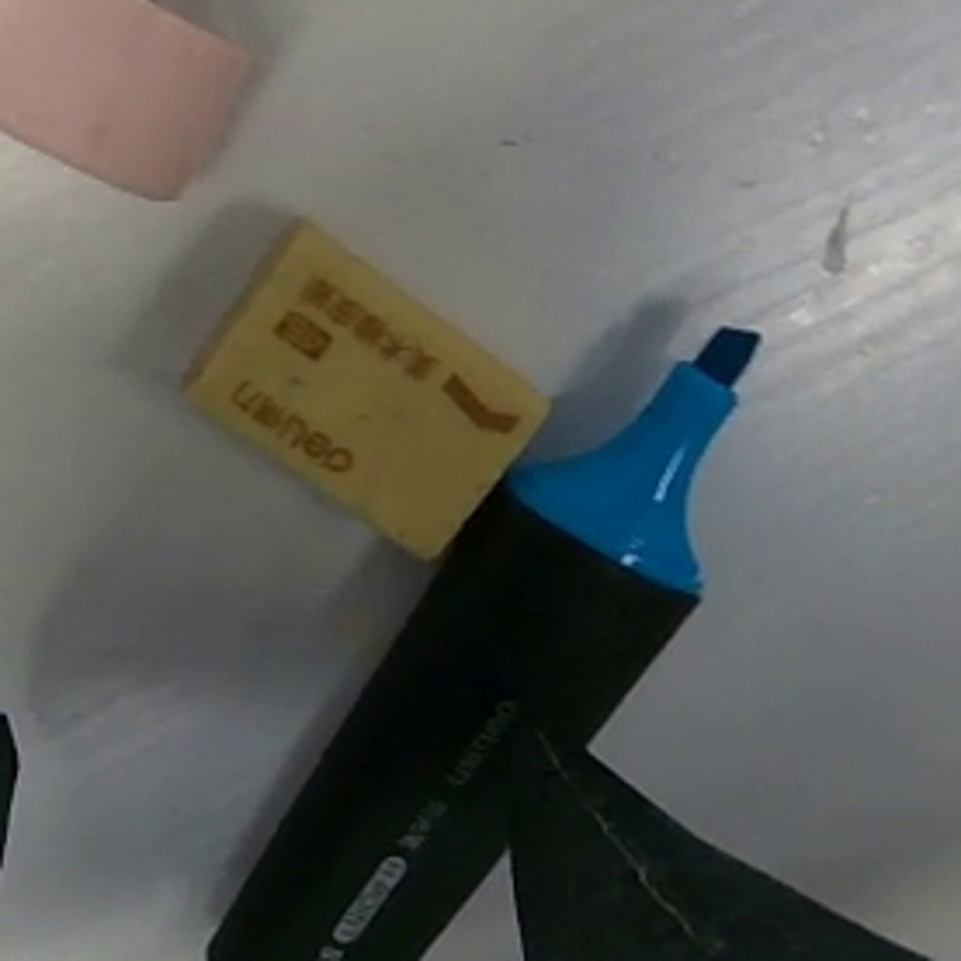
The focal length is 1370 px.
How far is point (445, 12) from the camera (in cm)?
13.7
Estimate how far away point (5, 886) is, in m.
0.174
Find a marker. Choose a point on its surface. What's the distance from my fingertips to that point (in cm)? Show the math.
Where the fingertips would meet: at (250, 754), depth ≈ 14.9 cm
Marker: at (570, 574), depth ≈ 14.7 cm
Ahead = object depth - fingertip depth = 14.7 - 14.9 = -0.2 cm
Right of the fingertips ≈ 3.5 cm
Down from the fingertips ≈ -2.0 cm
Total distance = √(ahead² + right² + down²) = √((-0.2)² + 3.5² + (-2.0)²) = 4.0 cm
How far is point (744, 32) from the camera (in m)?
0.140
